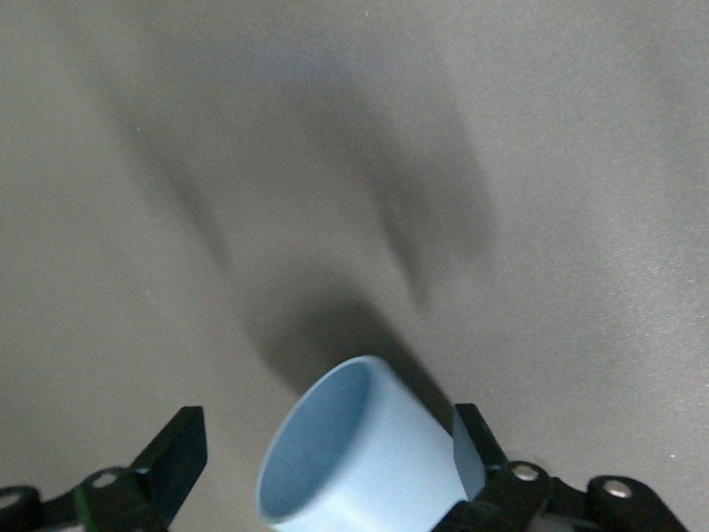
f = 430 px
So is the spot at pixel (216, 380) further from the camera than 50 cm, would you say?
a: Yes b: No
b
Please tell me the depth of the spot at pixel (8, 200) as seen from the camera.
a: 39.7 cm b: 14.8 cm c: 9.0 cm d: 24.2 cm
d
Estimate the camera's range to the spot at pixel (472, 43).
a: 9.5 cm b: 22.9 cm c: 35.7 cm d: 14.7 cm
d
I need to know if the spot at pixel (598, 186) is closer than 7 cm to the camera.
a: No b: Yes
a
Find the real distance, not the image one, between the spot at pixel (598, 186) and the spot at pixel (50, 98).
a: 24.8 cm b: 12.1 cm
a
